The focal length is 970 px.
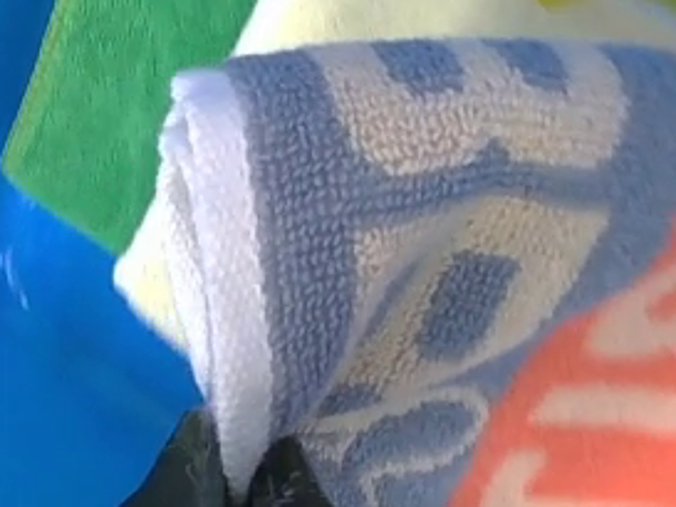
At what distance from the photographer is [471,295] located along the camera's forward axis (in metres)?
0.152

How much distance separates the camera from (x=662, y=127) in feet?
0.501

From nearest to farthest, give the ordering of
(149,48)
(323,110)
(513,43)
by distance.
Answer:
(323,110) < (513,43) < (149,48)

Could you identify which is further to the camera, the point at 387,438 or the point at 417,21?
the point at 417,21

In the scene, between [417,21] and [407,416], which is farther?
[417,21]

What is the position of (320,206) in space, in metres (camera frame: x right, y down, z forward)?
(-0.002, -0.006, 0.122)

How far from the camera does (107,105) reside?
0.844ft

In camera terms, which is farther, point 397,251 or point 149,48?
point 149,48

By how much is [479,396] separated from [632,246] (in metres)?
0.035

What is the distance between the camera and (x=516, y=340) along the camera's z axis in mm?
164

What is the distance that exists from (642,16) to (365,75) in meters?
0.077

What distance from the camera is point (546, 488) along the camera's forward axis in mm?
180

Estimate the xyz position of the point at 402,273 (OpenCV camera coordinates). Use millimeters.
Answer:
(9, 3, 136)

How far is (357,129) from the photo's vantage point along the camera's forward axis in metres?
0.126

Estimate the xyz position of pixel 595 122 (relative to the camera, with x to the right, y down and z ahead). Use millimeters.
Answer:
(37, -19, 147)

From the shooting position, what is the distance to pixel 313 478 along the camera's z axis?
11.5 cm

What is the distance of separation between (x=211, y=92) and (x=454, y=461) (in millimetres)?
85

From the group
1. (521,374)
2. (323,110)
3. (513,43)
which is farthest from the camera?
(521,374)

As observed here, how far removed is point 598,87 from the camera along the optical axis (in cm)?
14.8

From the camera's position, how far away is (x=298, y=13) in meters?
0.193

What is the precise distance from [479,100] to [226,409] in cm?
5.5

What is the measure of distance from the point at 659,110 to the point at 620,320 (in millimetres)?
38

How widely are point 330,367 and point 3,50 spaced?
175 mm
